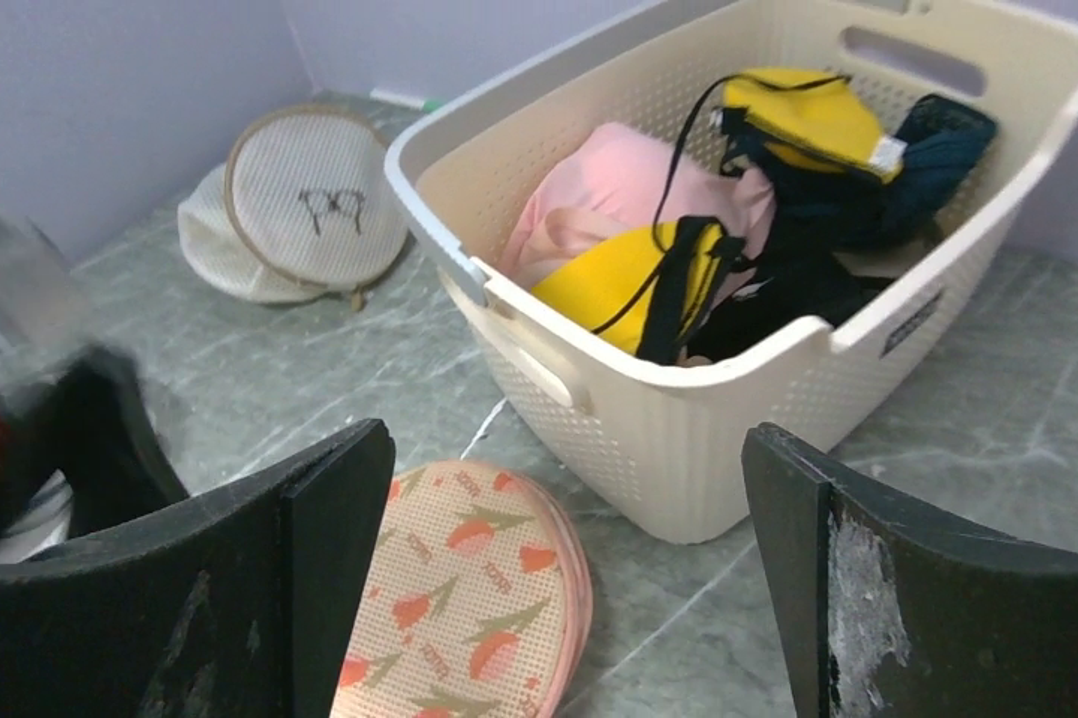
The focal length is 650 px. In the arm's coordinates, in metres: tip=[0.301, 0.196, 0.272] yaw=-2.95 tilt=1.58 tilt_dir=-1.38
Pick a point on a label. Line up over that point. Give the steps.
Label: pixel (890, 148)
Going straight down, the gripper lands at: (631, 708)
Error right in the image ~ 0.180 m
Error up in the image ~ 0.276 m
Image right, in the arm's axes = (cos(yaw), sin(yaw)) = (cos(-2.95), sin(-2.95)) = (-0.982, -0.190)
Image up, in the arm's axes = (-sin(yaw), cos(yaw)) = (0.190, -0.982)
Move = error right * image right + error up * image up = 0.180 * (-0.982, -0.190) + 0.276 * (0.190, -0.982) = (-0.124, -0.305) m
Goal = tip + move = (0.301, 0.196) + (-0.124, -0.305) = (0.177, -0.109) m
Length of the move = sqrt((-0.124)**2 + (-0.305)**2) = 0.329 m
Lined up to begin with (within 0.02 m)? 0.329 >= 0.02, so no
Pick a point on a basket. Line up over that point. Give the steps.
Basket: pixel (643, 425)
Going straight down, the gripper lands at: (631, 708)
Error right in the image ~ 0.017 m
Error up in the image ~ 0.083 m
Image right, in the arm's axes = (cos(yaw), sin(yaw)) = (cos(-2.95), sin(-2.95)) = (-0.982, -0.190)
Image up, in the arm's axes = (-sin(yaw), cos(yaw)) = (0.190, -0.982)
Move = error right * image right + error up * image up = 0.017 * (-0.982, -0.190) + 0.083 * (0.190, -0.982) = (-0.001, -0.085) m
Goal = tip + move = (0.301, 0.196) + (-0.001, -0.085) = (0.300, 0.111) m
Length of the move = sqrt((-0.001)**2 + (-0.085)**2) = 0.085 m
Lined up to begin with (within 0.02 m)? 0.085 >= 0.02, so no
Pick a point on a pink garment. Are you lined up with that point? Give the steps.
Pink garment: pixel (595, 201)
Going straight down, the gripper lands at: (631, 708)
Error right in the image ~ -0.005 m
Error up in the image ~ 0.272 m
Image right, in the arm's axes = (cos(yaw), sin(yaw)) = (cos(-2.95), sin(-2.95)) = (-0.982, -0.190)
Image up, in the arm's axes = (-sin(yaw), cos(yaw)) = (0.190, -0.982)
Move = error right * image right + error up * image up = -0.005 * (-0.982, -0.190) + 0.272 * (0.190, -0.982) = (0.057, -0.266) m
Goal = tip + move = (0.301, 0.196) + (0.057, -0.266) = (0.358, -0.070) m
Length of the move = sqrt(0.057**2 + (-0.266)**2) = 0.272 m
Lined up (within 0.02 m)? 0.272 >= 0.02, so no
